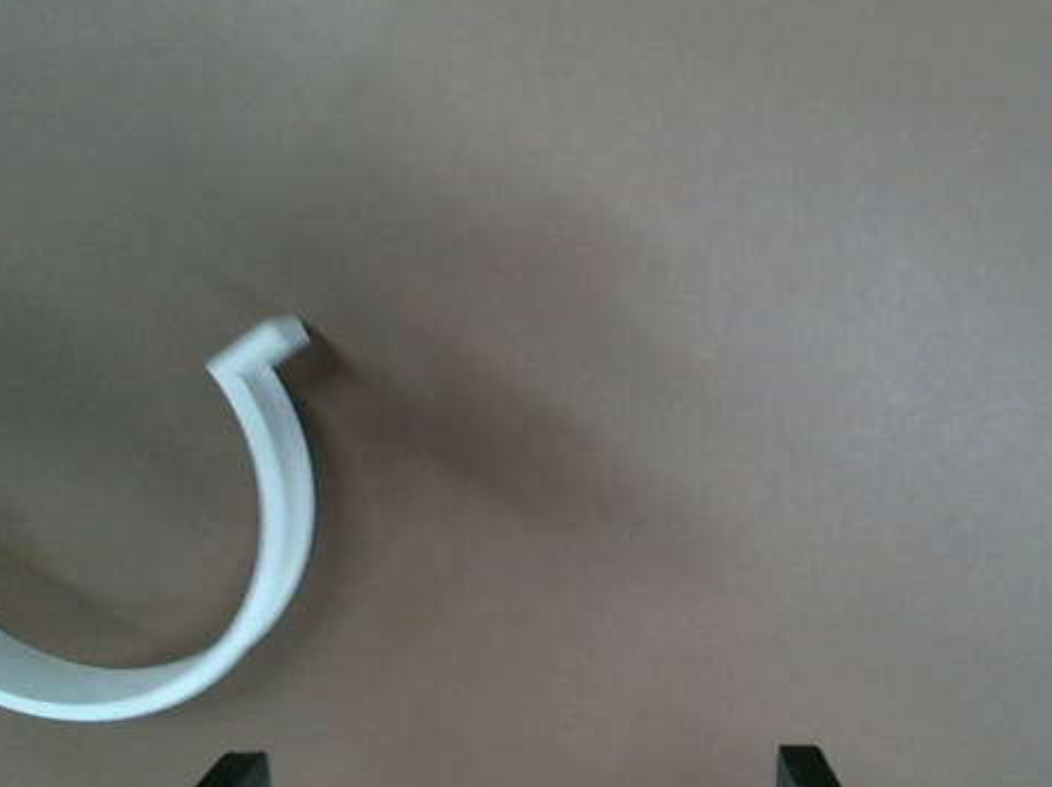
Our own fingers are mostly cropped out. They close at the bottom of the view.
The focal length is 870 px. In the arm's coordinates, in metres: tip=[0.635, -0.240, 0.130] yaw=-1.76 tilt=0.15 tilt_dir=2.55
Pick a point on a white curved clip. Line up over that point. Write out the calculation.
White curved clip: at (276, 534)
Where the gripper would land: (575, 536)
Offset right in the picture ≈ -0.096 m
Offset up in the picture ≈ 0.007 m
Picture right, in the arm's axes = (cos(yaw), sin(yaw)) = (cos(-1.76), sin(-1.76)) = (-0.188, -0.982)
Picture up, in the arm's axes = (-sin(yaw), cos(yaw)) = (0.982, -0.188)
Move = offset right · picture right + offset up · picture up = -0.096 · (-0.188, -0.982) + 0.007 · (0.982, -0.188) = (0.025, 0.093) m
Target = tip + move = (0.635, -0.240) + (0.025, 0.093) = (0.660, -0.147) m
Length of the move = √(0.025² + 0.093²) = 0.096 m
Lined up to begin with (within 0.02 m)? 0.096 ≥ 0.02, so no
